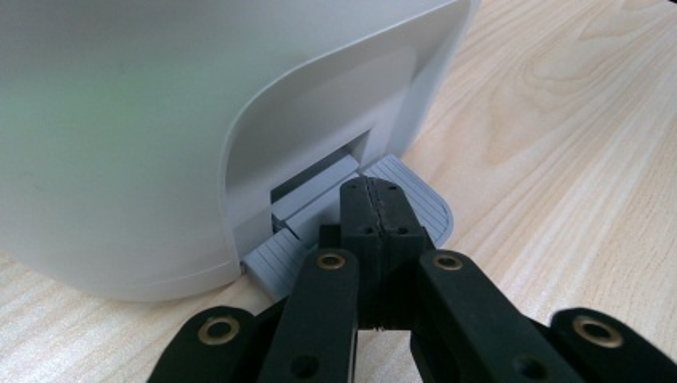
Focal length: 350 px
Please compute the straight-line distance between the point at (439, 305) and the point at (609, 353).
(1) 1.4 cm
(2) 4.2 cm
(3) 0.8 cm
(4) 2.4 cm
4
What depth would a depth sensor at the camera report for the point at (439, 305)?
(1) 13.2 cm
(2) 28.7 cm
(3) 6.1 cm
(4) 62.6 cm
3
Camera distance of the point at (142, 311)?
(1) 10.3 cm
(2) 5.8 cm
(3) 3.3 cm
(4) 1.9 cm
1
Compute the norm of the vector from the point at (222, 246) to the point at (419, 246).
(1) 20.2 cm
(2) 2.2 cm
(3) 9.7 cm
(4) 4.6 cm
4
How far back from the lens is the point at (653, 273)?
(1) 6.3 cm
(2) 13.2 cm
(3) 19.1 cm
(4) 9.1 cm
2
